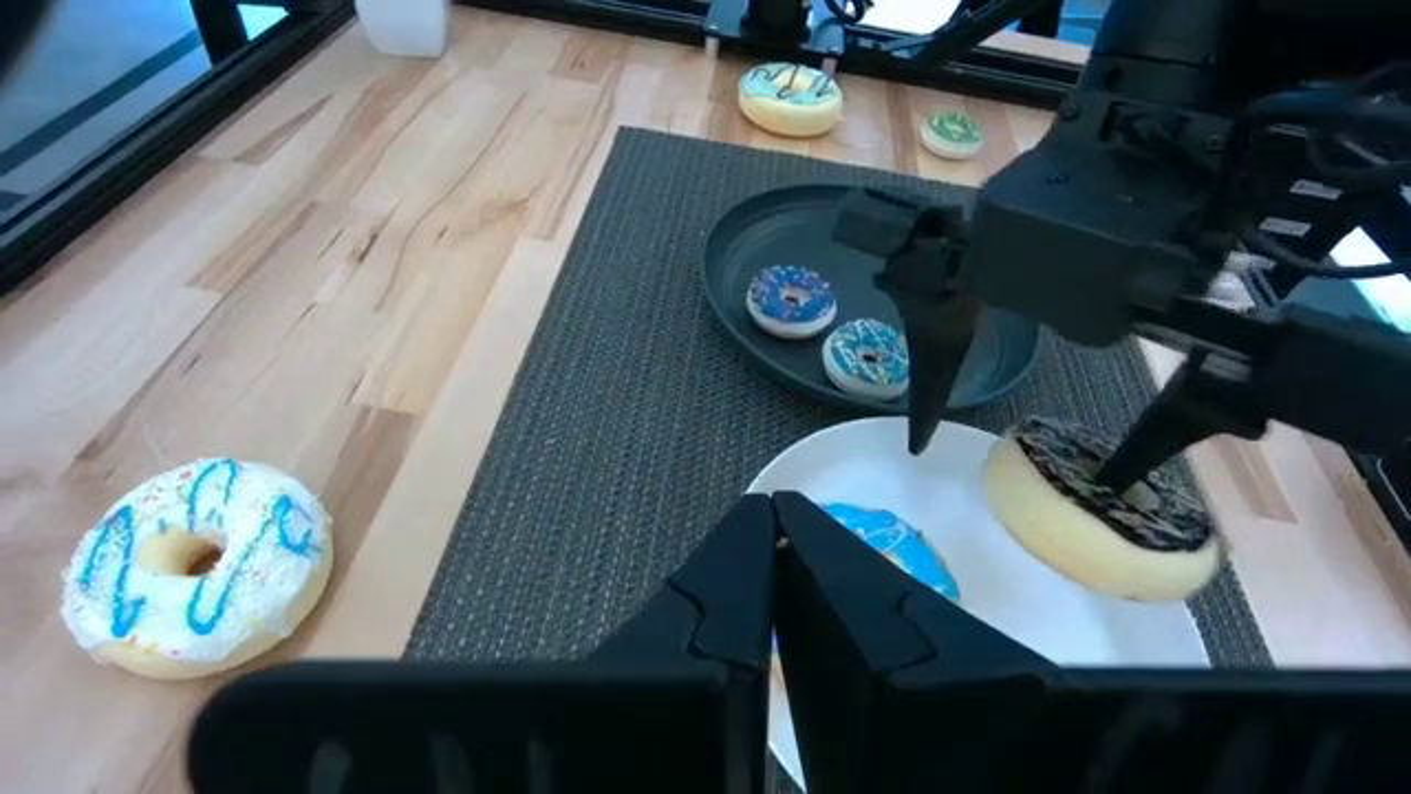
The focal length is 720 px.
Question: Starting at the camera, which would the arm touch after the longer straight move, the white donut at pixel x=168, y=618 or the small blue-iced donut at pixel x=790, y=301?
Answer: the small blue-iced donut

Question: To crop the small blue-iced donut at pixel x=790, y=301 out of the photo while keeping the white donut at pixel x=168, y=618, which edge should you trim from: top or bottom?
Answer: top

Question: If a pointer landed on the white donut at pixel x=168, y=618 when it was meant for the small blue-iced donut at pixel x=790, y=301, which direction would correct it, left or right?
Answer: right

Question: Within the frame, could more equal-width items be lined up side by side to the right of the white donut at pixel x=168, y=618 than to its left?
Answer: yes

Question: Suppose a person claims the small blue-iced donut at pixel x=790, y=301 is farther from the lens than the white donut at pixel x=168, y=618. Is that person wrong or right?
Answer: right

